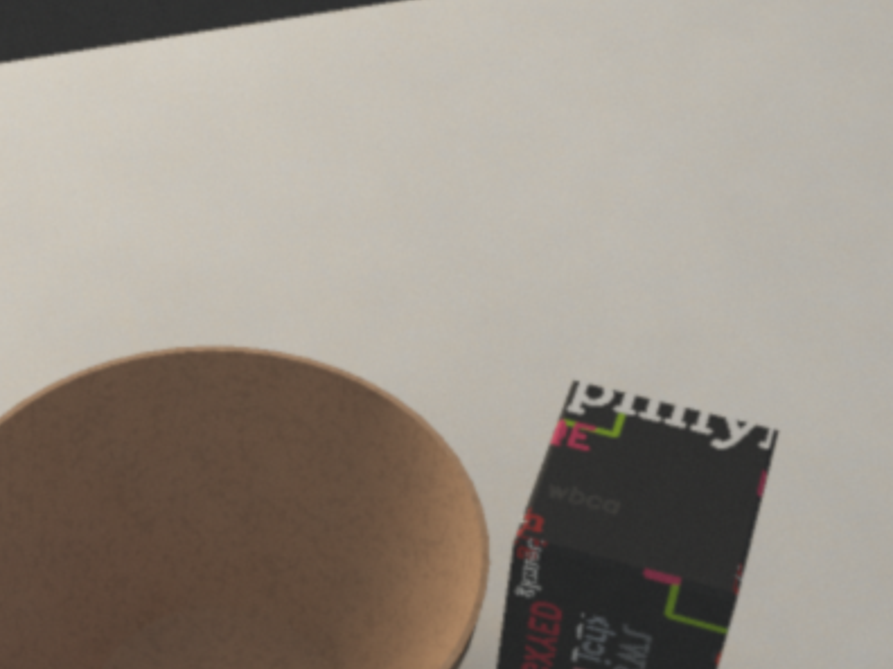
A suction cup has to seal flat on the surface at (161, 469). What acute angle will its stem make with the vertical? 63°
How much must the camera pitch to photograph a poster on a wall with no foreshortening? 43°
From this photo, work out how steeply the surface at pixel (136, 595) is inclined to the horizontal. 50°
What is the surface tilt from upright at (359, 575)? 34°
